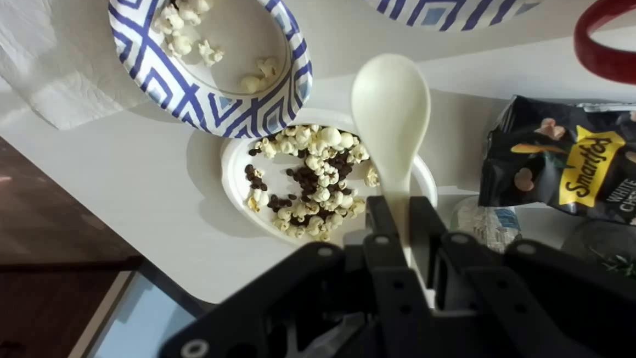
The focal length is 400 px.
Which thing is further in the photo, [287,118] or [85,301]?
[85,301]

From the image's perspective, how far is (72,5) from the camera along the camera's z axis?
326 mm

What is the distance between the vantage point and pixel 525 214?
1.248 feet

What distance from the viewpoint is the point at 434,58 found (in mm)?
294

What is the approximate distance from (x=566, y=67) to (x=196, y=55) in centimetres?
28.3

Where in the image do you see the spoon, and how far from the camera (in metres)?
(391, 102), 0.174 metres

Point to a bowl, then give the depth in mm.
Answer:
(193,105), 350 mm

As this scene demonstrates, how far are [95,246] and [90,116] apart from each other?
8.364 feet

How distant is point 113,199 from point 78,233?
2345 mm

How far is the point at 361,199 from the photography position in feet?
1.42

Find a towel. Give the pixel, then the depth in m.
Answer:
(40, 36), 0.357 m

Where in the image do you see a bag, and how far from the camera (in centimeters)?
(583, 162), 28.8 centimeters

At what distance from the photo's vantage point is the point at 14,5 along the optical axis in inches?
13.28

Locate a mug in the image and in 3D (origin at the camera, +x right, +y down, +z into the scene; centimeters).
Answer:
(626,67), at (13.8, -5.0, 17.7)

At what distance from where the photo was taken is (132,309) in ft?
7.90

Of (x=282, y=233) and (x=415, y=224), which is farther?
(x=282, y=233)

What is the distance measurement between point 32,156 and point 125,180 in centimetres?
11.8

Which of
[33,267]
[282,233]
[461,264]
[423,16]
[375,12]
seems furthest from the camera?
[33,267]

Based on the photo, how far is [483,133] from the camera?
1.095 feet

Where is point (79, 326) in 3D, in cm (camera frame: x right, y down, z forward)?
(-146.3, 90.8, 250.8)

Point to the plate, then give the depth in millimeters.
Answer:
(231, 178), 432 millimeters

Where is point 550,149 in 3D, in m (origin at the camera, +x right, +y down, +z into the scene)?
(0.171, -0.022, 0.292)

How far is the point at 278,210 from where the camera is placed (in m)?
0.47
